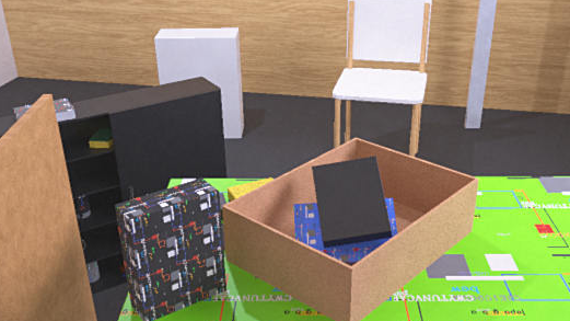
**Compare the depth of the point at (348, 218) and the box at (172, 248); which is closer to the camera?**
The box at (172, 248)

**Of the point at (288, 232) and the point at (381, 270), which sits deeper in the scene?**
The point at (288, 232)

**Report the depth value at the point at (217, 145).**
2.63 m

**Tell me the distance from the viewpoint to the point at (431, 218).**
1.18 m

**What depth does the camera see the point at (277, 249) at?**
1.14 m

**Tell me the distance between the point at (348, 218) and the box at (172, 248).**
0.35 m

